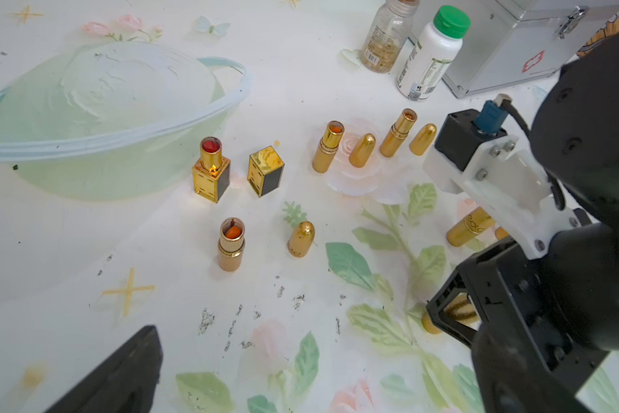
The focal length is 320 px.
As far as I can tell, the gold bullet-shaped lipstick near (404, 123) is 13 in from the camera.
Aligning the TCP with the gold bullet-shaped lipstick near (404, 123) requires a shift to the right.
